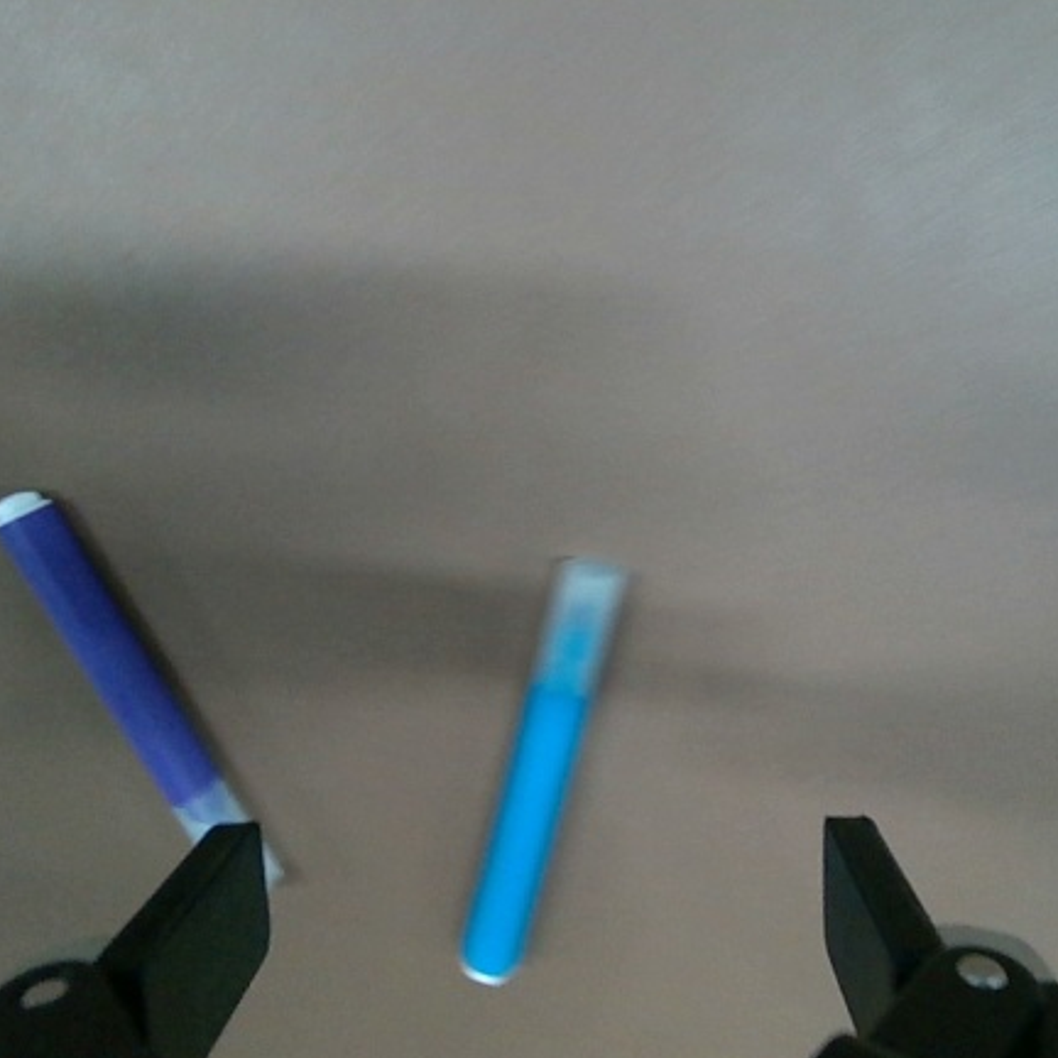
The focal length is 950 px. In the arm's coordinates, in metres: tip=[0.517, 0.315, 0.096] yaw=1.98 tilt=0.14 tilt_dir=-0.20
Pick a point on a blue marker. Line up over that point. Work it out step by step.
Blue marker: at (589, 586)
Where the gripper would land: (592, 631)
Gap right in the image: about 0.000 m
Gap up in the image: about 0.012 m
Image right, in the arm's axes = (cos(yaw), sin(yaw)) = (cos(1.98), sin(1.98)) = (-0.398, 0.917)
Image up, in the arm's axes = (-sin(yaw), cos(yaw)) = (-0.917, -0.398)
Move = gap right * image right + gap up * image up = 0.000 * (-0.398, 0.917) + 0.012 * (-0.917, -0.398) = (-0.011, -0.005) m
Goal = tip + move = (0.517, 0.315) + (-0.011, -0.005) = (0.506, 0.310) m
Distance to move = sqrt((-0.011)^2 + (-0.005)^2) = 0.012 m
Lined up already (within 0.02 m)? 0.012 < 0.02, so yes
